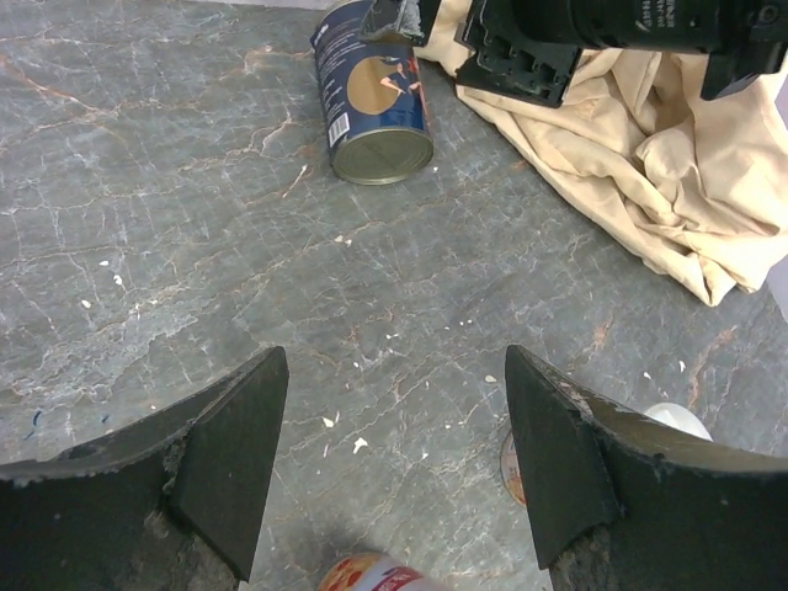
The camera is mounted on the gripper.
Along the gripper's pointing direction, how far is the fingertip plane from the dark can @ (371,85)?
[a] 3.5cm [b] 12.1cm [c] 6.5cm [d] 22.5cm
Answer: d
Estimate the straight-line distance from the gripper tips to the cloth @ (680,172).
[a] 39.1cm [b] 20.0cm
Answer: a
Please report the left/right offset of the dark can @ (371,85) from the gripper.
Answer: 1.6cm to the left.
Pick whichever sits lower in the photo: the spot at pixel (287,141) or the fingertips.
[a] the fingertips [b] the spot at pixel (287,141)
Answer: a
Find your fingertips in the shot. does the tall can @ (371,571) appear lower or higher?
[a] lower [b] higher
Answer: a
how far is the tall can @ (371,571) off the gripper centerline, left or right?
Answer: 1.4cm to the left.
